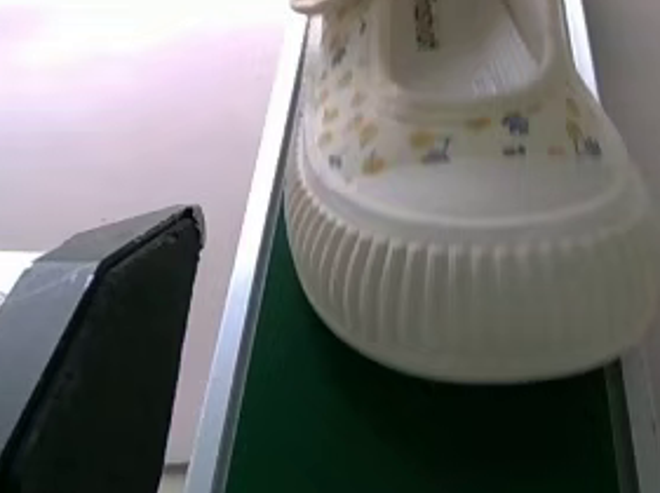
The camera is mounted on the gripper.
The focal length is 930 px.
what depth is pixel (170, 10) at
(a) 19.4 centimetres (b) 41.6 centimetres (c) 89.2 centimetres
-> (b)
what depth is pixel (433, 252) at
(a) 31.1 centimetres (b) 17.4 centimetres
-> (b)
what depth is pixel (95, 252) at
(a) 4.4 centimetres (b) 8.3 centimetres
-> (b)
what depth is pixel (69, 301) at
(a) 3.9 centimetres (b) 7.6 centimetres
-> (b)
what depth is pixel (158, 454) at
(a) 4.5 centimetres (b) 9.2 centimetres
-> (b)
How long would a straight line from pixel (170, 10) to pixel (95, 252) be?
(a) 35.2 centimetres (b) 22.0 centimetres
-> (a)
